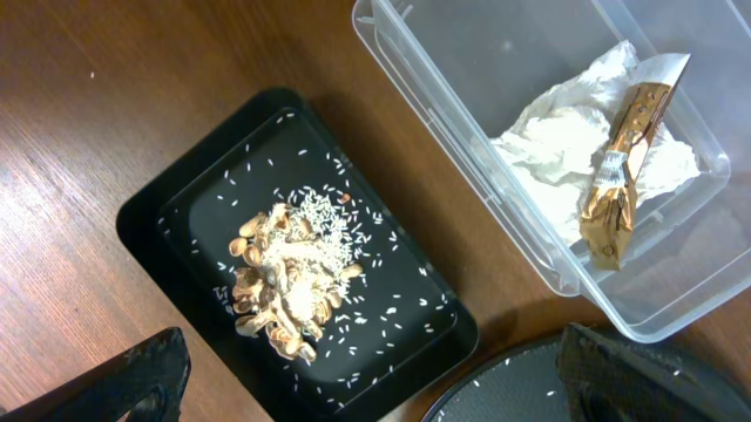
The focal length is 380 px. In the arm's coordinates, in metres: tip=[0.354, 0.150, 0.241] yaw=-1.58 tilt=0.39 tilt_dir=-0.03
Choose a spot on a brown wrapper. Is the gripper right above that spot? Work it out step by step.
Brown wrapper: pixel (608, 212)
Going straight down, the gripper lands at: (372, 231)
Offset right in the picture: about 0.188 m
Offset up in the picture: about 0.022 m
Picture right, in the arm's axes = (cos(yaw), sin(yaw)) = (cos(-1.58), sin(-1.58)) = (-0.009, -1.000)
Picture up, in the arm's axes = (-sin(yaw), cos(yaw)) = (1.000, -0.009)
Move = offset right * picture right + offset up * picture up = 0.188 * (-0.009, -1.000) + 0.022 * (1.000, -0.009) = (0.020, -0.188) m
New position = tip + move = (0.354, 0.150) + (0.020, -0.188) = (0.374, -0.038) m
Distance to move = sqrt(0.020^2 + (-0.188)^2) = 0.189 m
Lined up (within 0.02 m)? 0.189 >= 0.02, so no
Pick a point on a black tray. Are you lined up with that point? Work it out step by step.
Black tray: pixel (270, 154)
Going straight down, the gripper lands at: (372, 231)
Offset right in the picture: about -0.090 m
Offset up in the picture: about 0.067 m
Picture right, in the arm's axes = (cos(yaw), sin(yaw)) = (cos(-1.58), sin(-1.58)) = (-0.009, -1.000)
Picture up, in the arm's axes = (-sin(yaw), cos(yaw)) = (1.000, -0.009)
Move = offset right * picture right + offset up * picture up = -0.090 * (-0.009, -1.000) + 0.067 * (1.000, -0.009) = (0.068, 0.089) m
New position = tip + move = (0.354, 0.150) + (0.068, 0.089) = (0.422, 0.239) m
Distance to move = sqrt(0.068^2 + 0.089^2) = 0.112 m
Lined up (within 0.02 m)? 0.112 >= 0.02, so no
